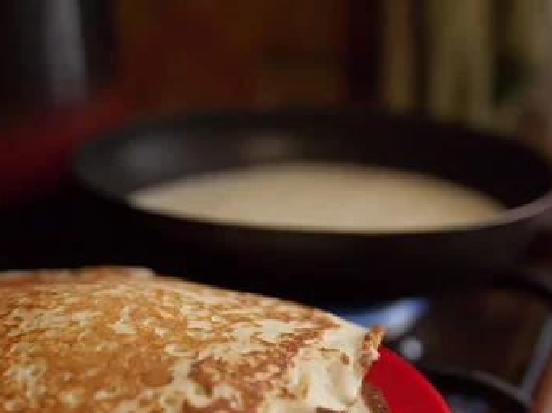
Question: How far from the camera would you say the pancake at (86, 383) is? Report lengths in inches. Reply in plain English.
Answer: Roughly 18.9 inches from the viewpoint.

Question: Which is the closer of the two, the white batter or point (211, 353)? Reply in plain English.
Answer: Pretty sure it's point (211, 353).

Question: How much distance separates the camera from point (370, 161)? Report lengths in inches. Reply in plain English.
Answer: About 31.5 inches.

Question: What's nearer the camera in this picture, point (495, 233) or point (217, 62)? Reply in plain English.
Answer: That's point (495, 233).

